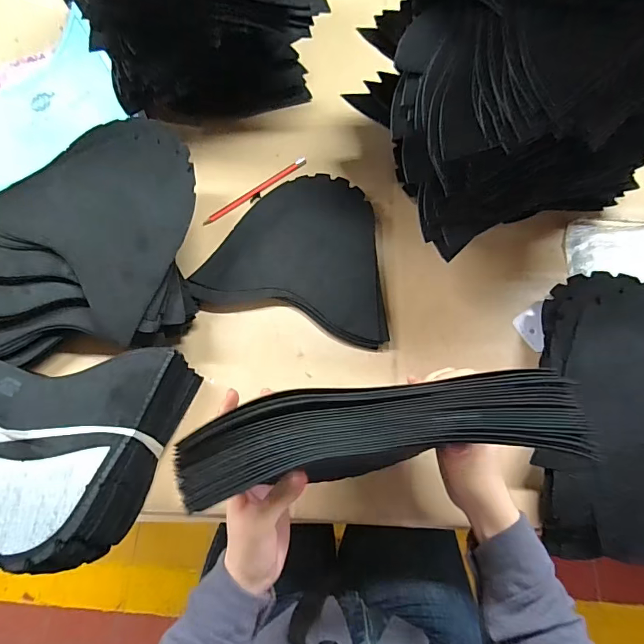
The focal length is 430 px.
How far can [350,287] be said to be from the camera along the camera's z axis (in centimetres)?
54.1

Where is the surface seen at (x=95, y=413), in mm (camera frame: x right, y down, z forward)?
(-238, 95, 434)

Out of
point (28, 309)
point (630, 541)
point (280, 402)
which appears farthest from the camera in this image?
point (28, 309)

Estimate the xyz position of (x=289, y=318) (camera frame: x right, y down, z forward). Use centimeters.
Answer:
(-4.3, -0.5, 54.4)

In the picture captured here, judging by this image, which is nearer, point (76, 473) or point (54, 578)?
point (76, 473)

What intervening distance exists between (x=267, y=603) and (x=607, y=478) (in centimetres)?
34.7

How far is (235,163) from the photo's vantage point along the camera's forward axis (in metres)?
0.624

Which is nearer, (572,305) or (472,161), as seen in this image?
(472,161)

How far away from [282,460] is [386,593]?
376 mm

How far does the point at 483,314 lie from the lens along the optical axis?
54.1 cm

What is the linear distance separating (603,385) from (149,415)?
1.558 ft

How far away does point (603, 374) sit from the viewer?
45.2cm

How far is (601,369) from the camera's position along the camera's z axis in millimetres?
452

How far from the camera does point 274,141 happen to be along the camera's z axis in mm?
650

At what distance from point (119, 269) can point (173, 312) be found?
82 mm

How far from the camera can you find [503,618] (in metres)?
0.354

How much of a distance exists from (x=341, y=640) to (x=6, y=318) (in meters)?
0.514

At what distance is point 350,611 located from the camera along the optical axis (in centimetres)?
44.1

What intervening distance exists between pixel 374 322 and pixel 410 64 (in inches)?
10.61

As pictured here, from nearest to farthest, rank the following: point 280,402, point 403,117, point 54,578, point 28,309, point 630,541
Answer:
1. point 280,402
2. point 403,117
3. point 630,541
4. point 28,309
5. point 54,578

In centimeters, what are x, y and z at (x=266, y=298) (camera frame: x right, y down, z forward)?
(-7.3, -3.0, 55.2)

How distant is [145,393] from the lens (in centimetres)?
44.4

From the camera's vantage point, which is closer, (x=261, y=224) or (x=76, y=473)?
(x=76, y=473)
